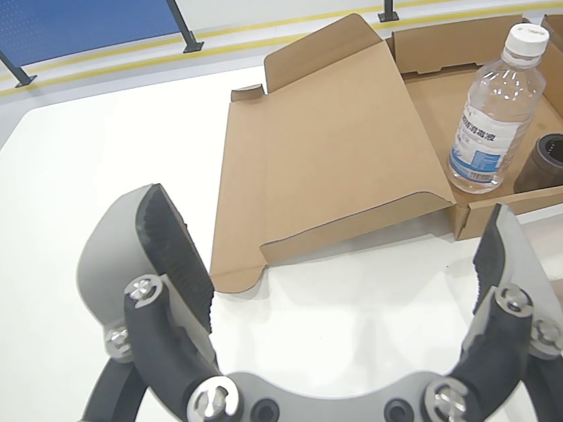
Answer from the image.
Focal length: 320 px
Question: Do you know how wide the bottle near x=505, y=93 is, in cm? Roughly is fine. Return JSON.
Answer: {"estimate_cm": 6}

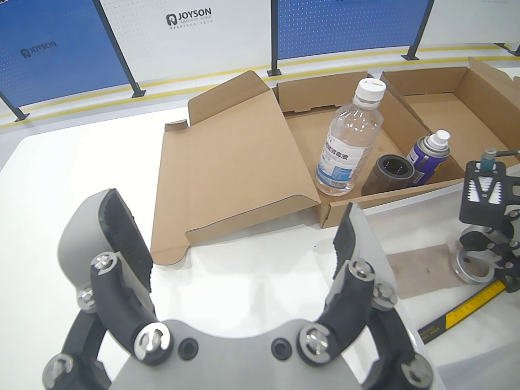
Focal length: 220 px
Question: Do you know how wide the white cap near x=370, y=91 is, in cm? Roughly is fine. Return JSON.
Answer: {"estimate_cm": 3}

